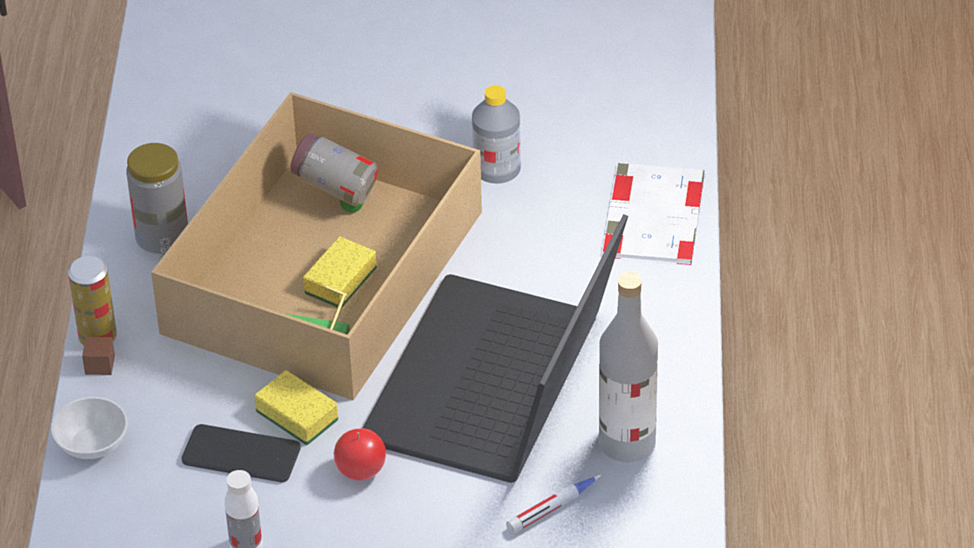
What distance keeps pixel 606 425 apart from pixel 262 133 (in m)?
0.70

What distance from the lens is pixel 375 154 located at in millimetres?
4514

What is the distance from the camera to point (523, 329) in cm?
432.1

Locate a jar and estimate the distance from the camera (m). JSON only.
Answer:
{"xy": [334, 169], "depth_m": 4.427}

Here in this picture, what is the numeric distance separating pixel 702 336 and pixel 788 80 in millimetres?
1460

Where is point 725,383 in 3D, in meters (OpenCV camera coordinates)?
(0.390, 0.180, 5.168)

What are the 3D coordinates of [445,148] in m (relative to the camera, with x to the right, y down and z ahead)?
(-0.058, -0.177, 4.439)

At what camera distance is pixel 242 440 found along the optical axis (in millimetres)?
4192

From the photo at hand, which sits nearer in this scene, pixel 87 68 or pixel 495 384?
pixel 495 384

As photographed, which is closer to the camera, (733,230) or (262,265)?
(262,265)

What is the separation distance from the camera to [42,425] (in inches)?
202.13

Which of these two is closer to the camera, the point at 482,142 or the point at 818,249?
the point at 482,142

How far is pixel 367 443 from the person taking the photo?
4.11 m

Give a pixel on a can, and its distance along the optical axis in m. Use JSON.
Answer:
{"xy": [92, 298], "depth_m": 4.254}

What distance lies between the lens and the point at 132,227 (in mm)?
4496

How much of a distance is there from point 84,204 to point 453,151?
1251 millimetres

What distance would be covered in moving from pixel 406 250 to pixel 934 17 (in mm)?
1843

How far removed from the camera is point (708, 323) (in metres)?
4.34

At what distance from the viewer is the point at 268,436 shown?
13.765 ft
